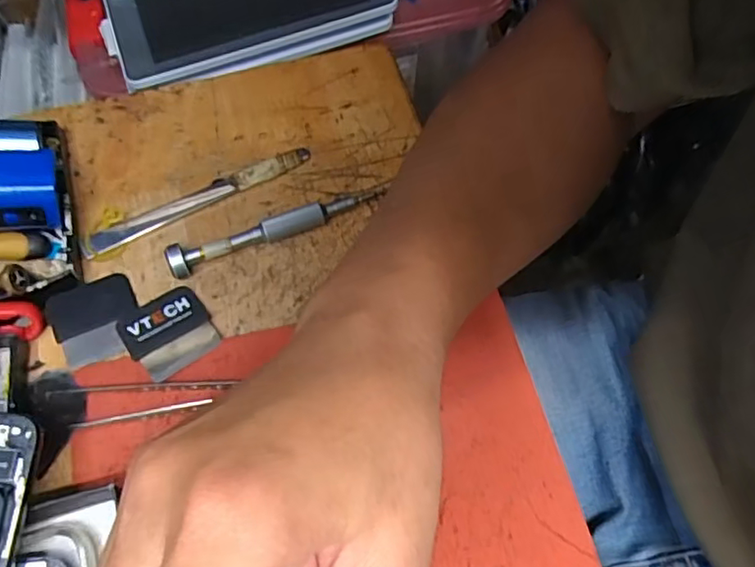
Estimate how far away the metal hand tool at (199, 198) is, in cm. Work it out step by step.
Edges: (85, 250), (310, 151)
Physical size across the line of sight ≈ 13.1 cm
Apparent size = √((310 - 85)² + (250 - 151)²) = 246 px
Focal length ≈ 600 px
Depth = focal length × physical size / apparent size = 600 × 13.1 / 246 = 32.0 cm
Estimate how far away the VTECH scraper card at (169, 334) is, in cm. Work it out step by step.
Edges: (130, 357), (207, 309)
Physical size across the line of sight ≈ 4.3 cm
Apparent size = √((207 - 130)² + (357 - 309)²) = 91 px
Depth = focal length × physical size / apparent size = 600 × 4.3 / 91 = 28.4 cm
